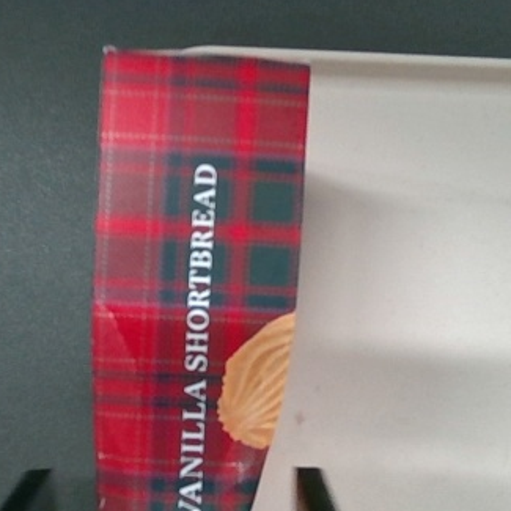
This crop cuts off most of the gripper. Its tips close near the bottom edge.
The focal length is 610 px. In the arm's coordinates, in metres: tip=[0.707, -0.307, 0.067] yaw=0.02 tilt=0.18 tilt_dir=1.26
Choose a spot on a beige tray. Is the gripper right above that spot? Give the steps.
Beige tray: at (492, 299)
Where the gripper would land: (168, 486)
Offset right in the picture: about 0.120 m
Offset up in the picture: about 0.049 m
Picture right, in the arm's axes = (cos(yaw), sin(yaw)) = (cos(0.02), sin(0.02)) = (1.000, 0.020)
Picture up, in the arm's axes = (-sin(yaw), cos(yaw)) = (-0.020, 1.000)
Move = offset right * picture right + offset up * picture up = 0.120 * (1.000, 0.020) + 0.049 * (-0.020, 1.000) = (0.119, 0.051) m
Goal = tip + move = (0.707, -0.307) + (0.119, 0.051) = (0.826, -0.256) m
Distance to move = sqrt(0.119^2 + 0.051^2) = 0.129 m
Lined up (within 0.02 m)? 0.129 >= 0.02, so no
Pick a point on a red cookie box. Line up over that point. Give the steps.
Red cookie box: at (186, 315)
Where the gripper would land: (168, 486)
Offset right in the picture: about 0.005 m
Offset up in the picture: about 0.047 m
Picture right, in the arm's axes = (cos(yaw), sin(yaw)) = (cos(0.02), sin(0.02)) = (1.000, 0.020)
Picture up, in the arm's axes = (-sin(yaw), cos(yaw)) = (-0.020, 1.000)
Move = offset right * picture right + offset up * picture up = 0.005 * (1.000, 0.020) + 0.047 * (-0.020, 1.000) = (0.004, 0.047) m
Goal = tip + move = (0.707, -0.307) + (0.004, 0.047) = (0.711, -0.260) m
Distance to move = sqrt(0.004^2 + 0.047^2) = 0.047 m
Lined up before moving (within 0.02 m)? 0.047 >= 0.02, so no
